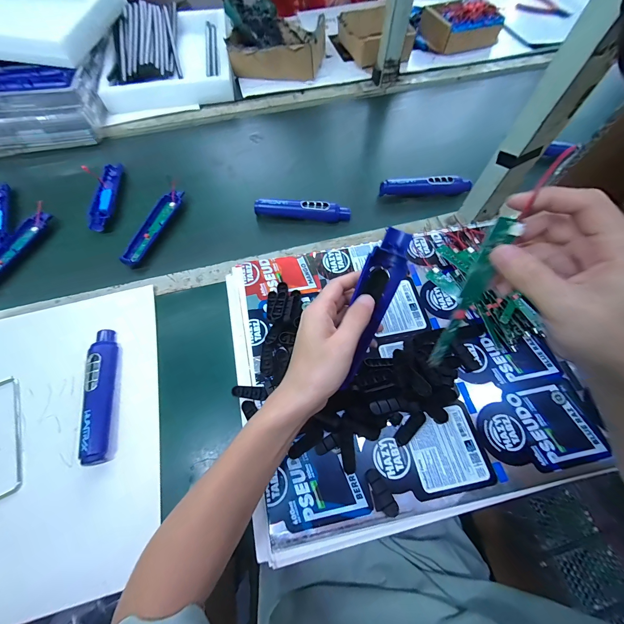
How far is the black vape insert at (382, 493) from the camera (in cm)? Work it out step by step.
Edges: (369, 469), (393, 517)
Physical size ~ 6.0 cm
Size in the image = sqrt((393 - 369)**2 + (517 - 469)**2) = 54 px
Focal length ~ 280 px
Depth = focal length * physical size / size in the image = 280 * 6.0 / 54 = 31.1 cm
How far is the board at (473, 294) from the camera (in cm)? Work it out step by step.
Edges: (514, 217), (428, 362)
Physical size ~ 14.5 cm
Size in the image = sqrt((514 - 428)**2 + (362 - 217)**2) = 169 px
Depth = focal length * physical size / size in the image = 280 * 14.5 / 169 = 24.0 cm
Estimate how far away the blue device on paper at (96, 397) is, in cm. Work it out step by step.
Edges: (104, 329), (92, 465)
Physical size ~ 17.9 cm
Size in the image = sqrt((104 - 92)**2 + (465 - 329)**2) = 137 px
Depth = focal length * physical size / size in the image = 280 * 17.9 / 137 = 36.6 cm
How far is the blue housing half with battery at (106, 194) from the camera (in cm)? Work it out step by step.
Edges: (116, 165), (96, 232)
Physical size ~ 13.4 cm
Size in the image = sqrt((116 - 96)**2 + (232 - 165)**2) = 70 px
Depth = focal length * physical size / size in the image = 280 * 13.4 / 70 = 53.6 cm
